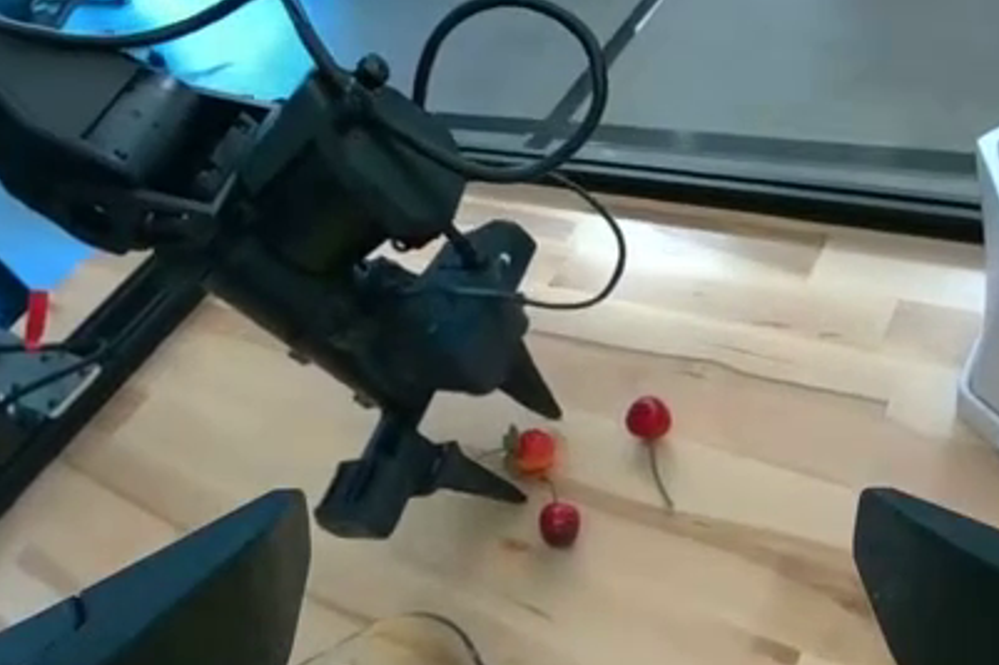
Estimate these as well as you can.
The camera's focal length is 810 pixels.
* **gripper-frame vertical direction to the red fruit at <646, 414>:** Down
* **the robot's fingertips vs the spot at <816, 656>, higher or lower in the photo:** Higher
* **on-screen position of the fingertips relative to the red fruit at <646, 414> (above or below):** Below
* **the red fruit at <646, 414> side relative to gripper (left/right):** Right
